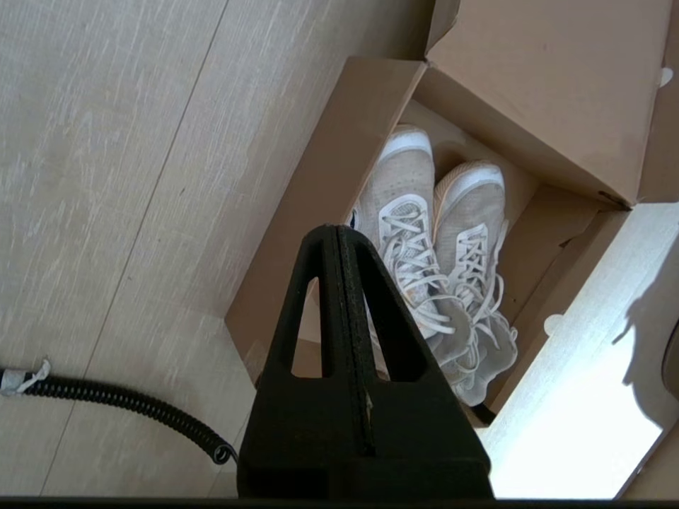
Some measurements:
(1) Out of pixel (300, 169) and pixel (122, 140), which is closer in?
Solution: Pixel (122, 140).
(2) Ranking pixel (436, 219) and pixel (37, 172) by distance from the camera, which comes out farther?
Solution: Pixel (436, 219).
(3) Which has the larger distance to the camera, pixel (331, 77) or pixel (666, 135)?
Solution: Pixel (666, 135).
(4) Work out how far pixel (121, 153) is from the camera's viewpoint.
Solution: About 395 mm.
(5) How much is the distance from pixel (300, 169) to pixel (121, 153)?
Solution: About 168 mm.
